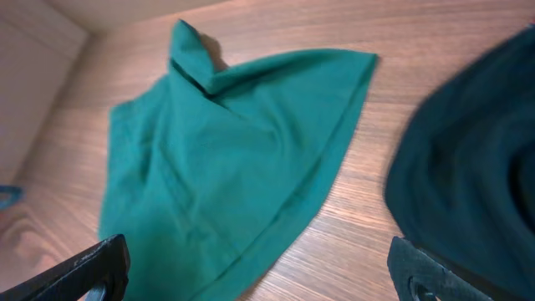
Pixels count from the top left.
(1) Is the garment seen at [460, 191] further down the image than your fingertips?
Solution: No
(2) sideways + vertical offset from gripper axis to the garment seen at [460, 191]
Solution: 0.155 m right, 0.048 m down
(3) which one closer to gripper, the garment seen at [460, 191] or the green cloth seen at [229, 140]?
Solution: The garment
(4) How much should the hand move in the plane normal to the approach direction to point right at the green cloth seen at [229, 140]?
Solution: 0.054 m left, 0.085 m down
